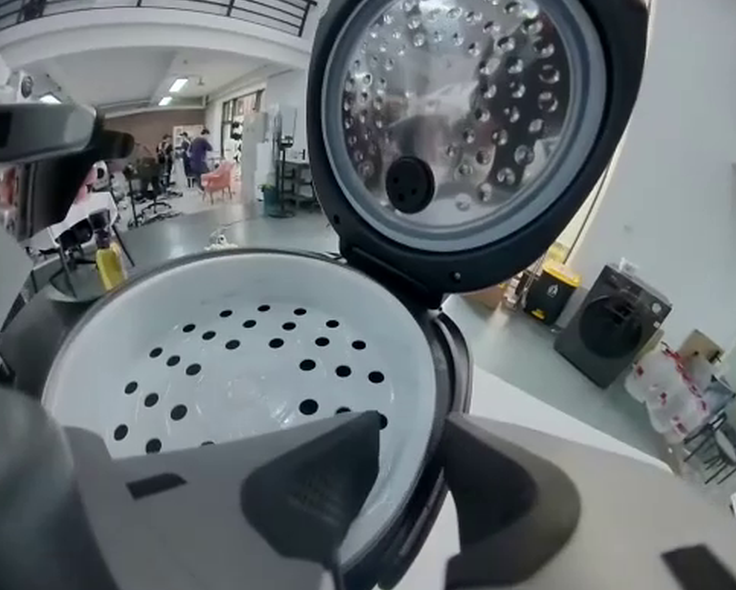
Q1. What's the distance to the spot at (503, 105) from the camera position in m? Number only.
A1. 0.103

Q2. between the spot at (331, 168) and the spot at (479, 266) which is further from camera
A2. spot at (331, 168)

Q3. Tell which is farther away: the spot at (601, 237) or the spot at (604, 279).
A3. spot at (601, 237)

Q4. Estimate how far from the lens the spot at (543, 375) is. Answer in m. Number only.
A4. 1.307

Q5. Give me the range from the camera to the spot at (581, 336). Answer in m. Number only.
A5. 1.303

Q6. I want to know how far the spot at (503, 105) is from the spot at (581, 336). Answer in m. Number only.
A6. 2.029

